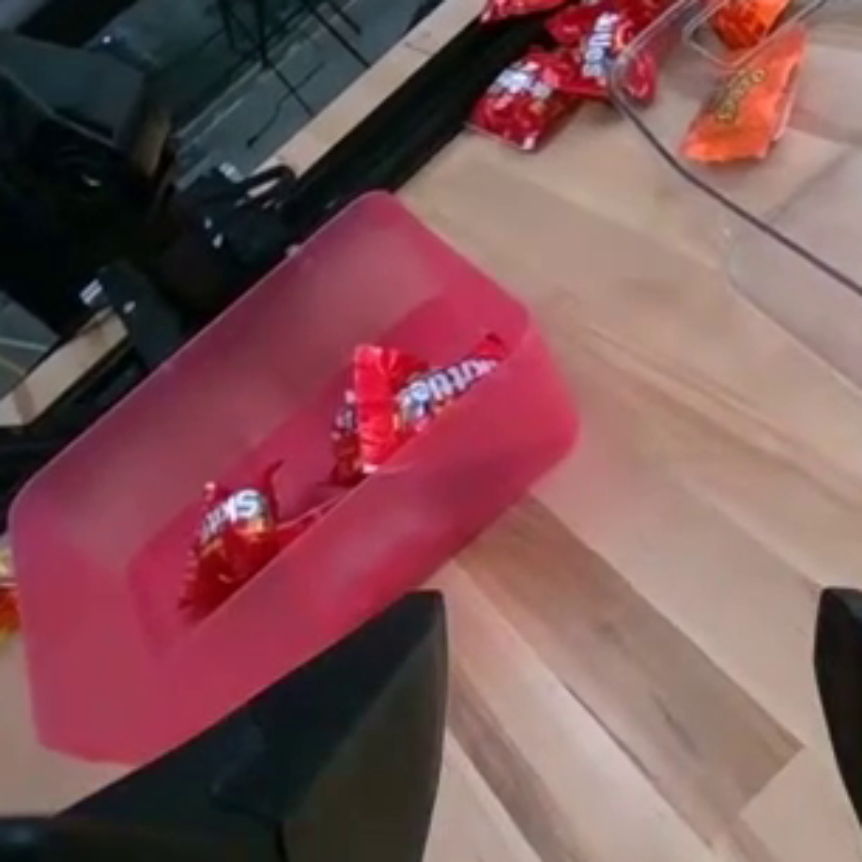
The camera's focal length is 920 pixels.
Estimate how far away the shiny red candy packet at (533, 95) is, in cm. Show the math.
True size ≈ 6.5 cm
Opposite edges: (502, 135), (565, 56)
Size in the image = sqrt((565 - 502)^2 + (135 - 56)^2) = 101 px
Distance = focal length * true size / size in the image = 920 * 6.5 / 101 = 59.2 cm
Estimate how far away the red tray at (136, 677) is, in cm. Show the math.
True size ≈ 25.4 cm
Opposite edges: (32, 696), (505, 291)
Size in the image = sqrt((505 - 32)^2 + (696 - 291)^2) = 623 px
Distance = focal length * true size / size in the image = 920 * 25.4 / 623 = 37.5 cm
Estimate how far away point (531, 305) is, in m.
0.474
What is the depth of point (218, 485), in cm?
50.9
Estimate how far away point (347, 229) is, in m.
0.479
